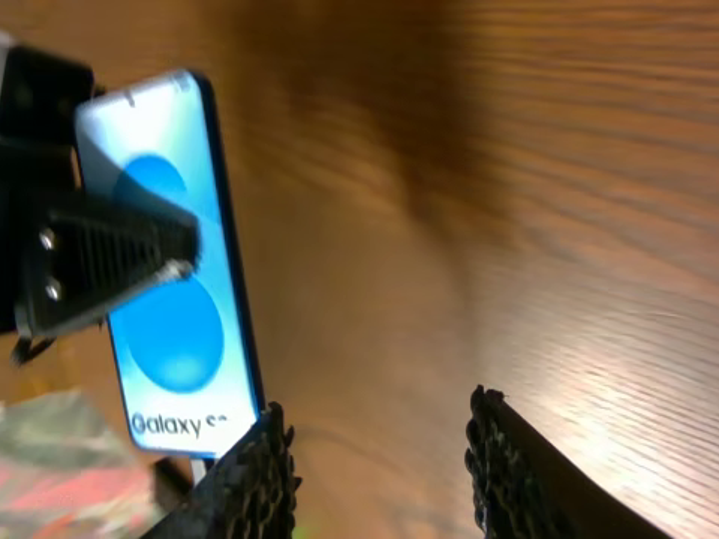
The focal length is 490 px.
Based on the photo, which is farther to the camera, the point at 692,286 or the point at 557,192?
the point at 557,192

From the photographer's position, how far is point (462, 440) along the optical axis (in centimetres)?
30.1

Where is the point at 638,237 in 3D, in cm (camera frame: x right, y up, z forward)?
(12.6, 1.5, 21.6)

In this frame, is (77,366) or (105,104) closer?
(105,104)

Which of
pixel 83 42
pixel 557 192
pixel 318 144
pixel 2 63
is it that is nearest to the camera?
pixel 2 63

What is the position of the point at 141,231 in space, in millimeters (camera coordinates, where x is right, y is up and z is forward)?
(-85, 15, 191)

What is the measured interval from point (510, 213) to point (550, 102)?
58 millimetres

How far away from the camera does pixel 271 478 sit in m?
0.078

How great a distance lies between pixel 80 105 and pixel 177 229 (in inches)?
3.77

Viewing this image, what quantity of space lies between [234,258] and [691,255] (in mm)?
190

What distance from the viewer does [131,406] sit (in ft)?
0.724

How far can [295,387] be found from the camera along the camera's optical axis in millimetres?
408

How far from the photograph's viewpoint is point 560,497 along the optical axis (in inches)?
2.38

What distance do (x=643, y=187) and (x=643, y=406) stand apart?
102 millimetres

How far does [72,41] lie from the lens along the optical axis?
2.000 feet

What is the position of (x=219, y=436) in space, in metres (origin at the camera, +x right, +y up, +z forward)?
(-0.059, -0.070, 0.204)

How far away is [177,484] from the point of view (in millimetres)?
582

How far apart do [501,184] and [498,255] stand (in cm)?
3.8

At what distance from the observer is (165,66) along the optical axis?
0.466 m

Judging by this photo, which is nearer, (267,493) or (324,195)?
(267,493)

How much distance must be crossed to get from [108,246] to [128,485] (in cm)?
103.0

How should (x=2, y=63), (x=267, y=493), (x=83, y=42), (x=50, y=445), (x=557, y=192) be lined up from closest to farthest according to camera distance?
(x=267, y=493), (x=2, y=63), (x=557, y=192), (x=83, y=42), (x=50, y=445)

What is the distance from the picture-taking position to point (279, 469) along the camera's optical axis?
3.33 inches
